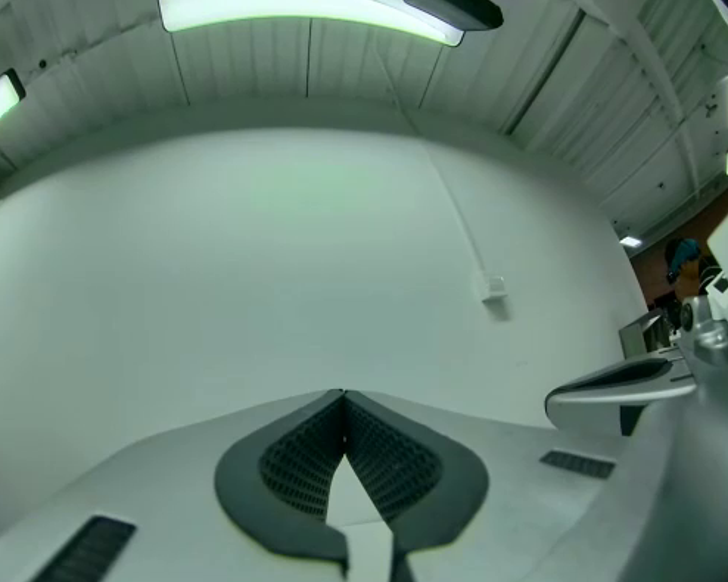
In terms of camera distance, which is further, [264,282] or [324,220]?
[324,220]

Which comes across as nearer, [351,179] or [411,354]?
[411,354]

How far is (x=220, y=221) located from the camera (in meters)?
0.622

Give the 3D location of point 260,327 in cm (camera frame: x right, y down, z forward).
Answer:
(-26.7, 9.7, 53.4)

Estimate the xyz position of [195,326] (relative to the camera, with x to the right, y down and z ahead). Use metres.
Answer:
(-0.445, 0.099, 0.494)

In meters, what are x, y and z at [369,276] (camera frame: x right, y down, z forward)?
(0.016, -0.044, 0.656)

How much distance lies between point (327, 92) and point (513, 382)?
1.729 m

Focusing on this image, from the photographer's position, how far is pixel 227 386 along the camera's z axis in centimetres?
46.3

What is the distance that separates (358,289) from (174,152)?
1.051 metres

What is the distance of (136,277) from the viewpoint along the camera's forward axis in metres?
0.490

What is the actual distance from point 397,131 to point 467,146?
0.465m

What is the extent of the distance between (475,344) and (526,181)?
47.23 inches

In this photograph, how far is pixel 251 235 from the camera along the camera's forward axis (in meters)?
0.628

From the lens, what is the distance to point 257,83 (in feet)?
2.985

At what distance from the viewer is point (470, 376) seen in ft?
1.983

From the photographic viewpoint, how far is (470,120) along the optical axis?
4.508 feet

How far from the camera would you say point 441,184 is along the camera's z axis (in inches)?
35.77

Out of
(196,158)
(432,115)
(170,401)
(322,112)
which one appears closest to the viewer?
(170,401)

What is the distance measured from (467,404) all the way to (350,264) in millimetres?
531

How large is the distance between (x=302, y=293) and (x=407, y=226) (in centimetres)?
43.7

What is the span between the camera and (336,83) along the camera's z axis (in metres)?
1.032

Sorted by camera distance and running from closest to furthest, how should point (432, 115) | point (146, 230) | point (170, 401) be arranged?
point (170, 401) → point (146, 230) → point (432, 115)

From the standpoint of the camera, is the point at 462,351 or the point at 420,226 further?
the point at 420,226
